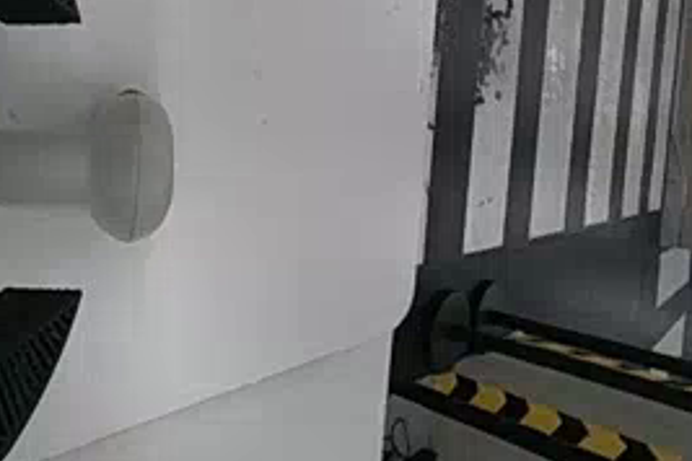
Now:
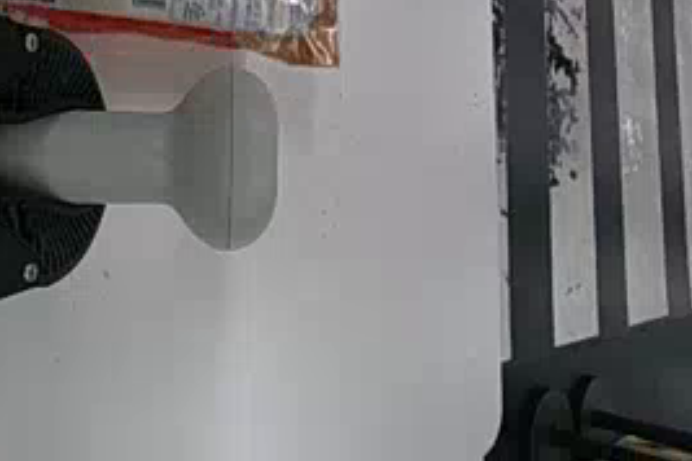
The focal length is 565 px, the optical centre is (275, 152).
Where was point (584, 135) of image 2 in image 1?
[512, 59]
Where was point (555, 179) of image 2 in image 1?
[481, 98]
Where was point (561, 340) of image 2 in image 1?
[469, 248]
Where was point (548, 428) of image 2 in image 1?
[448, 326]
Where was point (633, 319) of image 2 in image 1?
[534, 233]
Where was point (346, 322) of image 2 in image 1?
[272, 193]
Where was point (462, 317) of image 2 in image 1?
[385, 200]
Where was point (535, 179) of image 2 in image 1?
[462, 97]
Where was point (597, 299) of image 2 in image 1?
[505, 213]
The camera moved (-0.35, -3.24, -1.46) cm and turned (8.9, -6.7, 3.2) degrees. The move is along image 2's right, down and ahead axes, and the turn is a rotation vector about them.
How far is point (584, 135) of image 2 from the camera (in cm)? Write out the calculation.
Same point in image 1: (512, 59)
Lens distortion: small
Corrected for the turn = (512, 59) rotated by (-8.9, 6.7, -3.2) degrees = (586, 129)
Parallax in y = 129 - 135 = -6 px, too small to triangulate
Depth by eye ≈ 243.0 cm
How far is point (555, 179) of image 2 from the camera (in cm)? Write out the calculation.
Same point in image 1: (481, 98)
Lens distortion: small
Corrected for the turn = (481, 98) rotated by (-8.9, 6.7, -3.2) degrees = (557, 172)
Parallax in y = 172 - 179 = -7 px, too small to triangulate
Depth by eye ≈ 223.6 cm
